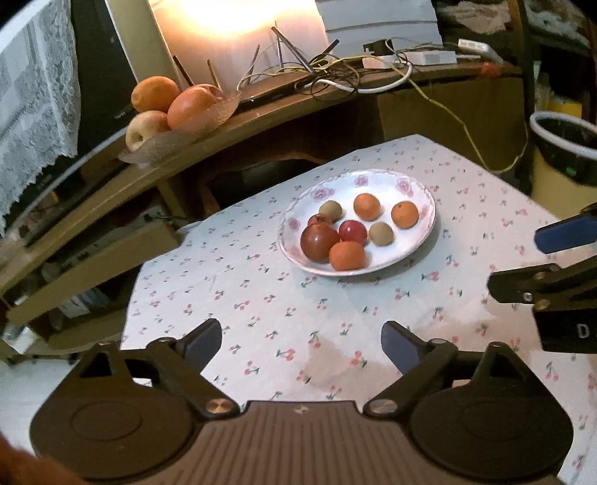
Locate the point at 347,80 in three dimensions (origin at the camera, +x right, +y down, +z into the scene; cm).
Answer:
(8.1, -31.1, 40.8)

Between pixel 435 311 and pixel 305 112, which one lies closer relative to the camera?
pixel 435 311

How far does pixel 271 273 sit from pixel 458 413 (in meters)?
0.28

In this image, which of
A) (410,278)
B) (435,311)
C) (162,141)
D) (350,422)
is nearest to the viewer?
(350,422)

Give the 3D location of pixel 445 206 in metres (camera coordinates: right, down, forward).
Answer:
(0.178, -0.064, 0.305)

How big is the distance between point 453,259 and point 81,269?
618 mm

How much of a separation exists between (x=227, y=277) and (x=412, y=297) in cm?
21.9

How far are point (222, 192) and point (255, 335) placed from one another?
33.2 cm

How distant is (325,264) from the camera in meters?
0.29

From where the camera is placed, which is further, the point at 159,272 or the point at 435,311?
the point at 159,272

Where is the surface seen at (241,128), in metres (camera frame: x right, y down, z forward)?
(-0.090, -0.199, 0.386)

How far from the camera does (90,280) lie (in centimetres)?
44.4

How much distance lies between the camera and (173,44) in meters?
0.53

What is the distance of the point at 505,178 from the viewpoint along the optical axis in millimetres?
655

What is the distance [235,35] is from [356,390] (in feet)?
2.74

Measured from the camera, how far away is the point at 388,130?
0.46 m

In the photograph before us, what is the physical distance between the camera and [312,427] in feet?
0.18

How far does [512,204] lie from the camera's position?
0.867 ft

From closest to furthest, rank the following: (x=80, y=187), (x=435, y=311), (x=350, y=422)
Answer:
(x=350, y=422)
(x=435, y=311)
(x=80, y=187)

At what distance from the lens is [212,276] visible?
0.35 m

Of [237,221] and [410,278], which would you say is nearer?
[410,278]

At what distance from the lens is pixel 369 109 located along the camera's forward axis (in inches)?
17.64

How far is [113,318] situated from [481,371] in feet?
2.44
